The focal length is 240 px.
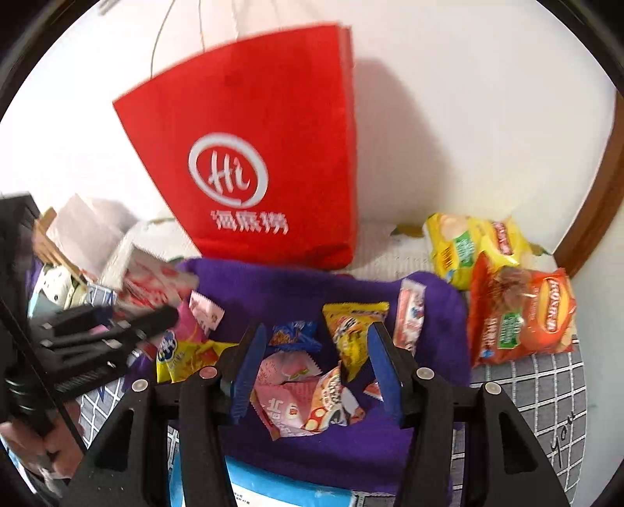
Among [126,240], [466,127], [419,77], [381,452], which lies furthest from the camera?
[126,240]

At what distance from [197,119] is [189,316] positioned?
0.608 ft

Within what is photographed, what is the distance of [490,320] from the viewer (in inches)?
7.57

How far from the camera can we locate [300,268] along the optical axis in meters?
0.299

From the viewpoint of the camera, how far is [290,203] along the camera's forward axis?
0.219 metres

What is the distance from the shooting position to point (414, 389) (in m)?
0.069

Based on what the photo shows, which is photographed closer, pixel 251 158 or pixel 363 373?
pixel 251 158

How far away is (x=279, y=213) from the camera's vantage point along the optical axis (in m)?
0.232

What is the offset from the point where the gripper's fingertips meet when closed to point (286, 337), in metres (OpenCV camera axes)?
(-0.031, 0.035, 0.099)

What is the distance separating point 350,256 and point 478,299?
0.157 metres

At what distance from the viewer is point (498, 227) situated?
25.2cm

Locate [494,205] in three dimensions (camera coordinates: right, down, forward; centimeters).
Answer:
(28.3, -9.6, 29.7)

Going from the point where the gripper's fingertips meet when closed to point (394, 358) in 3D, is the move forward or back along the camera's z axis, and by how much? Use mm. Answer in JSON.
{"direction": "back", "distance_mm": 46}

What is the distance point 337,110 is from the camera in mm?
143

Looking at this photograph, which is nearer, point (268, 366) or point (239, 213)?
point (268, 366)

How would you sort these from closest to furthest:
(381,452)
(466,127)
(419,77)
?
(381,452) < (419,77) < (466,127)

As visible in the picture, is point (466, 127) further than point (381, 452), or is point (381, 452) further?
point (466, 127)

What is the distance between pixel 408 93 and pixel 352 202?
0.509 feet

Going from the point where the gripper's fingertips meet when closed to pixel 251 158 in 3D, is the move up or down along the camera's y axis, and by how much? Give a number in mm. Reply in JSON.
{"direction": "up", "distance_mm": 127}

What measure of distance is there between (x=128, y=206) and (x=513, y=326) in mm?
722

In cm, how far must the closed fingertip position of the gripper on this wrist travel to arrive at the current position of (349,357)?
9.2

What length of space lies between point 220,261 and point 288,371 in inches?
6.46

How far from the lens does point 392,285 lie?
0.252 metres

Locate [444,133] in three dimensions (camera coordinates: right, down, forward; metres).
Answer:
(0.161, -0.167, 0.239)

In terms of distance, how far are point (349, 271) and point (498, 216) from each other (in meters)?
0.276

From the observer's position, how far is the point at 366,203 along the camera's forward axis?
34.9 cm

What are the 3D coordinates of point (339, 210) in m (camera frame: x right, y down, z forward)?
(0.021, -0.052, 0.220)
